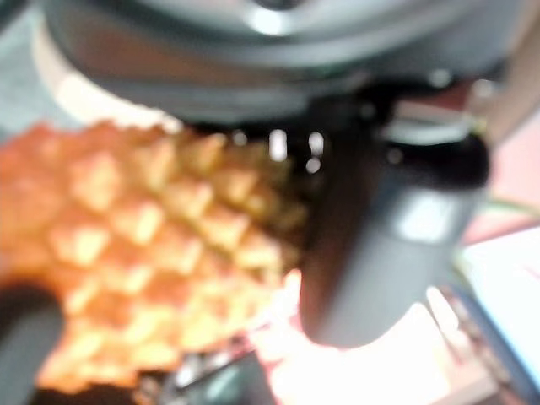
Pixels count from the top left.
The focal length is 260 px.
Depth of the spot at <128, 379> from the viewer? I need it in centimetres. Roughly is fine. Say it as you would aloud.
Ten centimetres.

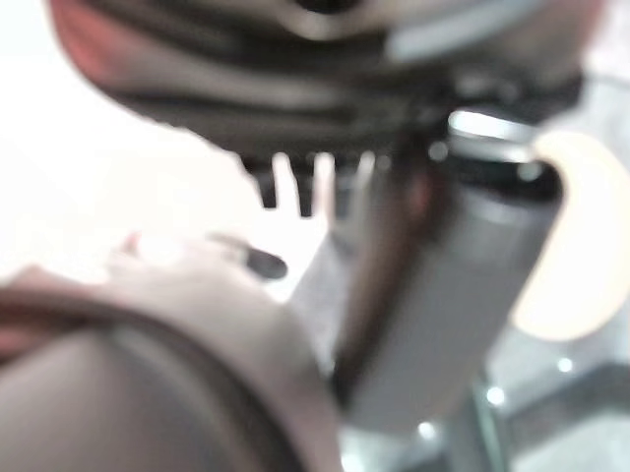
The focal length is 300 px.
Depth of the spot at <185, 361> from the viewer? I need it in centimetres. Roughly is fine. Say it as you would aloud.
Six centimetres.

